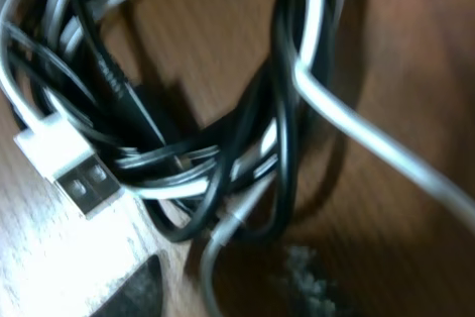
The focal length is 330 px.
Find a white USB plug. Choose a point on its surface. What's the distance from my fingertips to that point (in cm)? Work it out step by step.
Where the fingertips would meet: at (218, 288), depth ≈ 9.5 cm
White USB plug: at (58, 152), depth ≈ 8.8 cm
Ahead = object depth − fingertip depth = 8.8 − 9.5 = -0.7 cm
Right of the fingertips ≈ -4.3 cm
Down from the fingertips ≈ -3.9 cm
Total distance = √(ahead² + right² + down²) = √((-0.7)² + (-4.3)² + (-3.9)²) = 5.8 cm
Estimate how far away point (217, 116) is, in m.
0.107
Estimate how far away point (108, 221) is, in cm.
11.3
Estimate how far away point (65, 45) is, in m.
0.106
